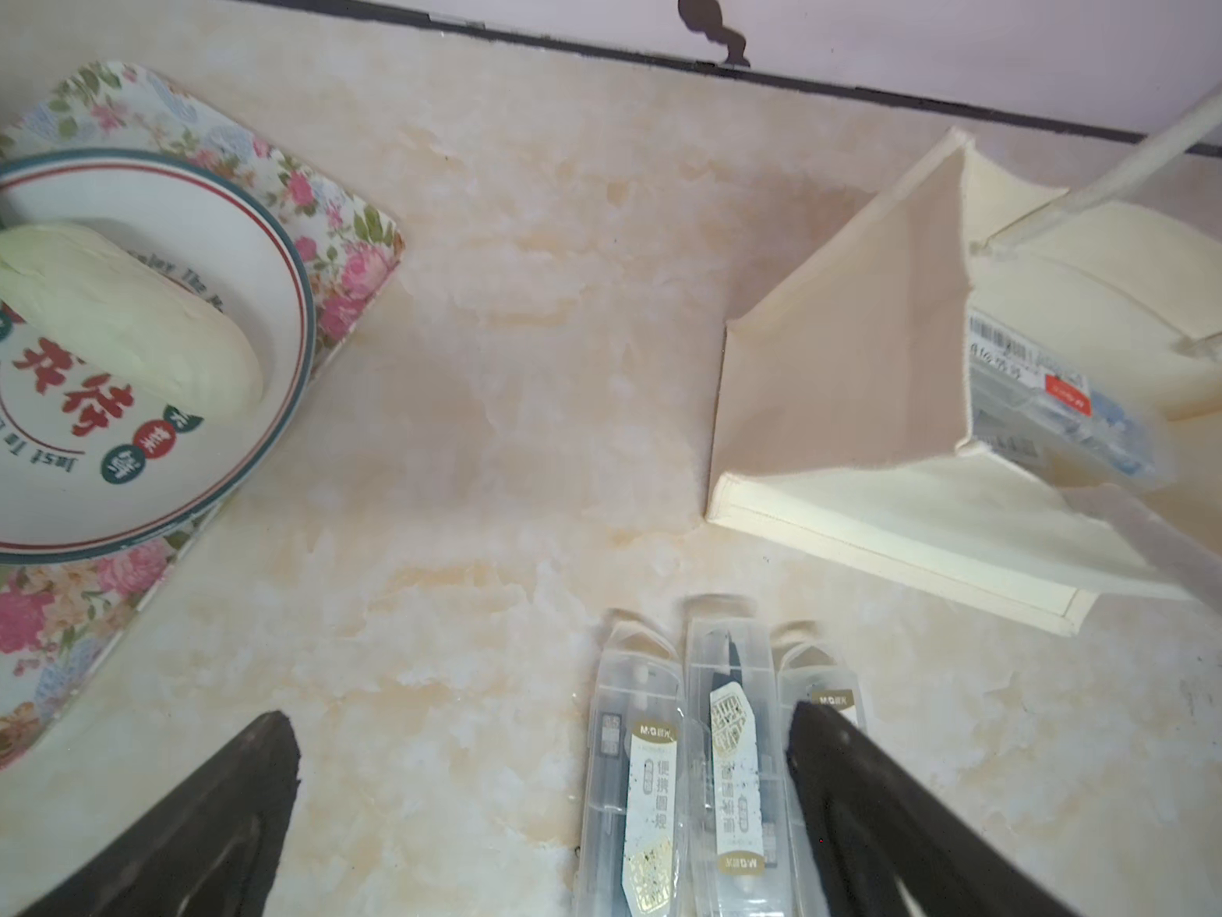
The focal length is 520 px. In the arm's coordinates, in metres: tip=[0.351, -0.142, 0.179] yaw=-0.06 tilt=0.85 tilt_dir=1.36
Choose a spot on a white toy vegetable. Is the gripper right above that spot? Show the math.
White toy vegetable: pixel (107, 306)
Going straight down, the gripper lands at: (480, 695)
Offset right in the picture ≈ -0.164 m
Offset up in the picture ≈ 0.144 m
Picture right, in the arm's axes = (cos(yaw), sin(yaw)) = (cos(-0.06), sin(-0.06)) = (0.998, -0.060)
Picture up, in the arm's axes = (-sin(yaw), cos(yaw)) = (0.060, 0.998)
Move = offset right * picture right + offset up * picture up = -0.164 * (0.998, -0.060) + 0.144 * (0.060, 0.998) = (-0.155, 0.154) m
Target = tip + move = (0.351, -0.142) + (-0.155, 0.154) = (0.196, 0.012) m
Distance to move = sqrt((-0.155)^2 + 0.154^2) = 0.218 m
Lined up (within 0.02 m)? 0.218 >= 0.02, so no
